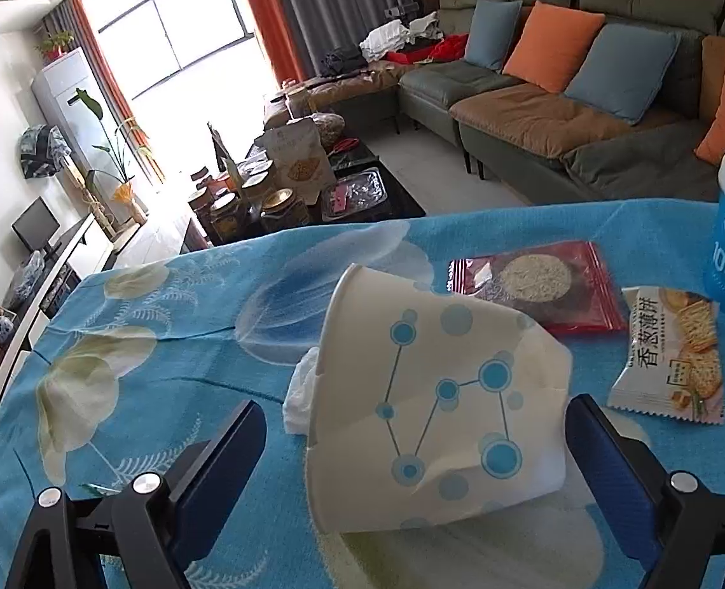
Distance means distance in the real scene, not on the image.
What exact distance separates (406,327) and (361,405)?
0.027m

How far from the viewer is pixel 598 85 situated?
3.212 feet

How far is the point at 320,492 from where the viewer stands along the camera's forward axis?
109 millimetres

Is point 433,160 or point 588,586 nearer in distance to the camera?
point 588,586

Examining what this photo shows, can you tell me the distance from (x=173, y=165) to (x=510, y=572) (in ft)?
13.232

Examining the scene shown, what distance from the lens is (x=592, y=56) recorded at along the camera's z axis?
0.989 meters

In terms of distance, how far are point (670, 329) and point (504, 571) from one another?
4.48 inches

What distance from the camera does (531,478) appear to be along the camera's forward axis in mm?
94

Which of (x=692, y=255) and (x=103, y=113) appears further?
(x=103, y=113)

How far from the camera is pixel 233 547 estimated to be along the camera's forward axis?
132mm

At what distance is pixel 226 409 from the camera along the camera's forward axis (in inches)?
7.38

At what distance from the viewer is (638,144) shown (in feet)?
2.481

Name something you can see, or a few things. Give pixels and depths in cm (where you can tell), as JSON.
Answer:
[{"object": "cracker packet", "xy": [671, 359], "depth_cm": 11.5}, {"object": "crumpled white tissue", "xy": [302, 391]}, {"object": "red wrapper", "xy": [537, 283], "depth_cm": 17.1}]

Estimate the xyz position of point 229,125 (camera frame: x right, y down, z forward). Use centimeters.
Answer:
(-131.6, -160.4, 338.0)

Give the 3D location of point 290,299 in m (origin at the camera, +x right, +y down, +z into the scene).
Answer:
(-0.043, 0.003, 0.232)

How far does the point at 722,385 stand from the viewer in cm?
9.9

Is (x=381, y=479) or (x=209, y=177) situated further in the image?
(x=209, y=177)

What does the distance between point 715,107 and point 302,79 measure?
3.067 m
